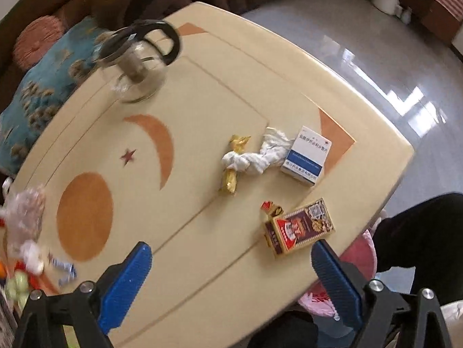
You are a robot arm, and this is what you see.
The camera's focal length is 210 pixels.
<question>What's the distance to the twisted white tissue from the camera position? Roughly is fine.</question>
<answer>33 cm.</answer>
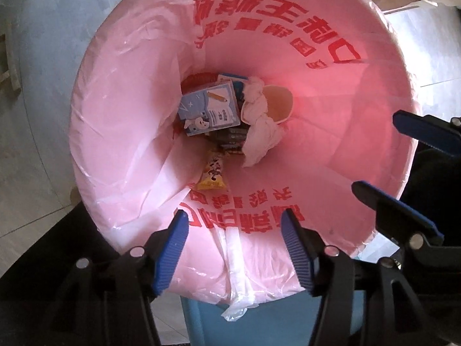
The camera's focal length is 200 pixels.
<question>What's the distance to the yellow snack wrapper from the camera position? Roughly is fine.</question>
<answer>27 cm.</answer>
